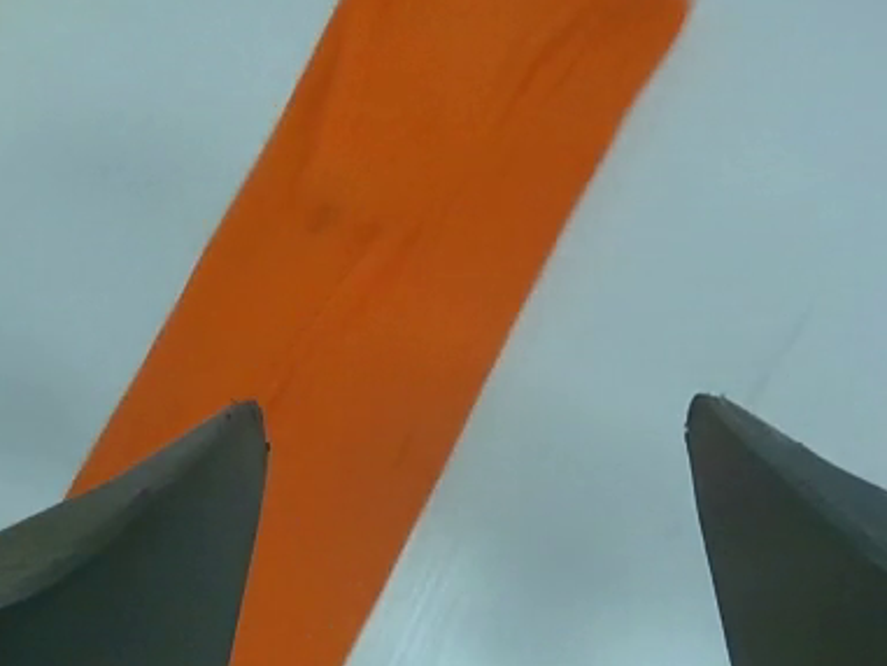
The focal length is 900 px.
Should the TCP slide left or right to align with the orange cloth seen at 359,282?
Left.
How deep is the orange cloth seen at 359,282 relative to the fingertips, in the gripper's pointing direction? Report lengths in centimetres.
25.0 centimetres.
